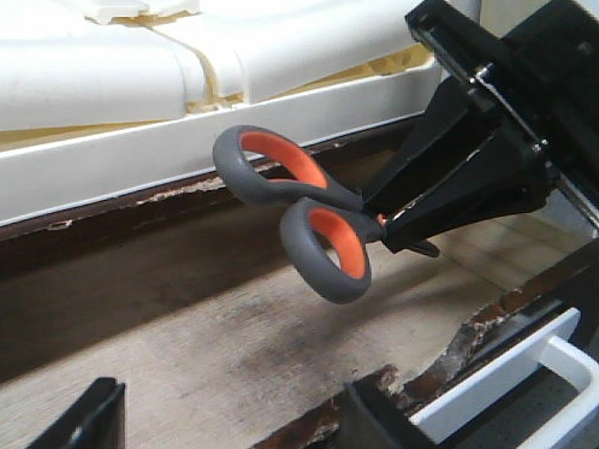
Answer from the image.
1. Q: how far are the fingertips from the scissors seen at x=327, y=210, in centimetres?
13.1
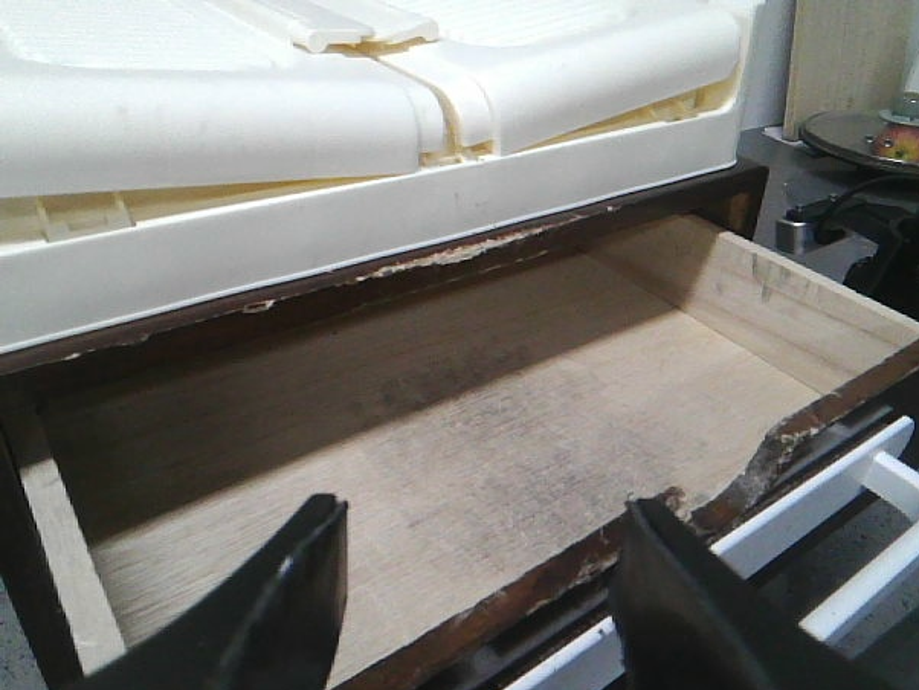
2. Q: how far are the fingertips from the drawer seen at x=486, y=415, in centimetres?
21.9
